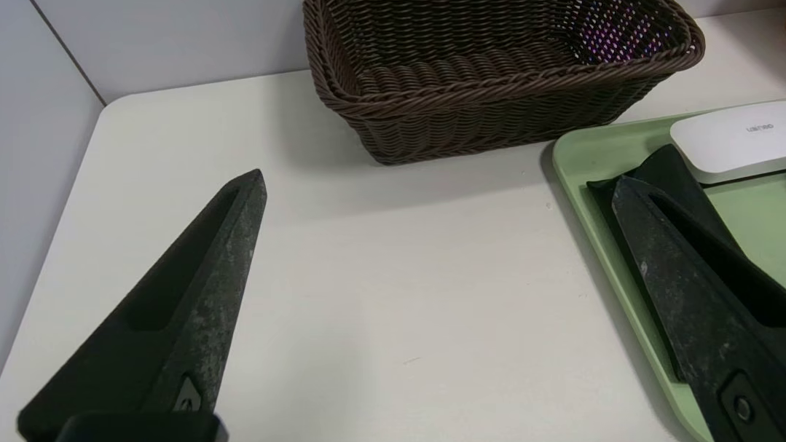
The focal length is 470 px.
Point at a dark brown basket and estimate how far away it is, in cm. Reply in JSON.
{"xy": [488, 47], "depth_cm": 50.0}
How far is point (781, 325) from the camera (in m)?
0.076
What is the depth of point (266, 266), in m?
0.361
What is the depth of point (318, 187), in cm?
40.8
